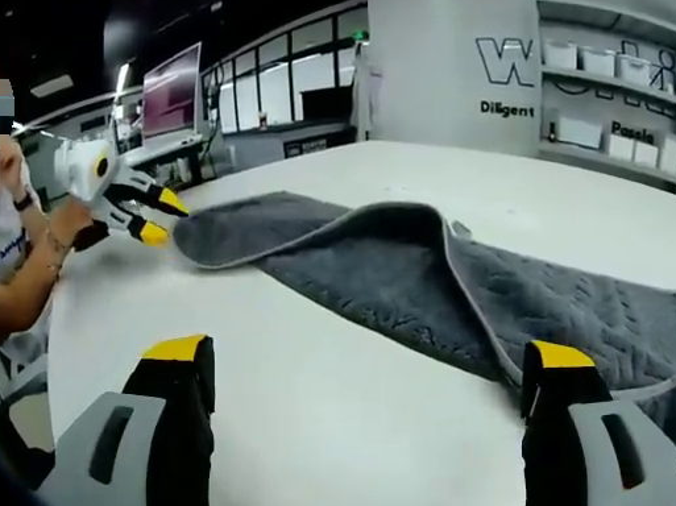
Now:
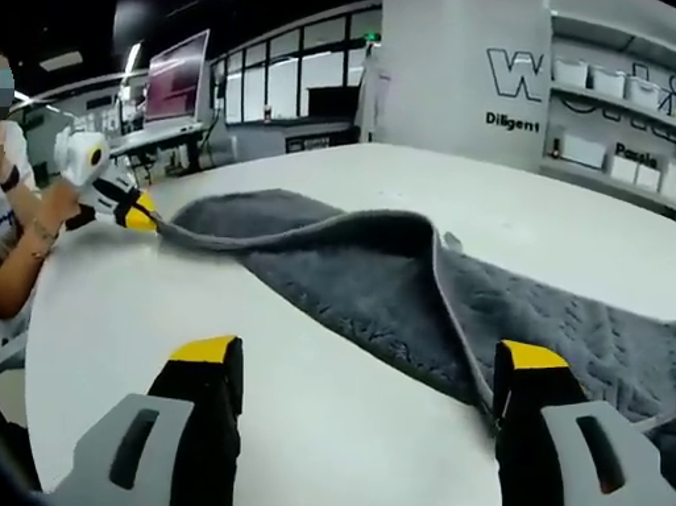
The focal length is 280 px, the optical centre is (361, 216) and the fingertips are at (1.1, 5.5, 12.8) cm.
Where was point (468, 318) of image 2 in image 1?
[486, 300]
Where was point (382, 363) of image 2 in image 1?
[407, 348]
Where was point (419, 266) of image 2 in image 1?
[433, 256]
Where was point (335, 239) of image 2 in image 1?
[347, 234]
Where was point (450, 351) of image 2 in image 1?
[471, 331]
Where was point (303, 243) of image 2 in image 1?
[317, 242]
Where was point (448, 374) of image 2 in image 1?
[472, 353]
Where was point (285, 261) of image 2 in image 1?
[301, 261]
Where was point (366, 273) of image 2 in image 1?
[384, 265]
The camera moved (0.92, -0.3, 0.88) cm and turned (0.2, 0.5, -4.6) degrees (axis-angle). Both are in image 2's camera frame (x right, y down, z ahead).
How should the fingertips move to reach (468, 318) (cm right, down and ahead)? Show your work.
Match in image 1: (486, 300)
Lens distortion: too large to triangulate
Estimated depth ≈ 18.9 cm
Right of the camera ≈ 8.0 cm
Down from the camera ≈ 7.6 cm
Offset = (right, down, depth) − fingertips = (8.0, 7.6, 18.9) − (1.1, 5.5, 12.8) = (6.9, 2.1, 6.1) cm
Is that point where the fingertips would close? no
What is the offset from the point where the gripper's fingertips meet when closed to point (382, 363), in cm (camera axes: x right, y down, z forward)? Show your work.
Match in image 1: (407, 348)
Lens distortion: too large to triangulate
Estimated depth ≈ 17.4 cm
Right of the camera ≈ 1.4 cm
Down from the camera ≈ 10.1 cm
Offset = (right, down, depth) − fingertips = (1.4, 10.1, 17.4) − (1.1, 5.5, 12.8) = (0.3, 4.6, 4.6) cm
Is that point where the fingertips would close? no
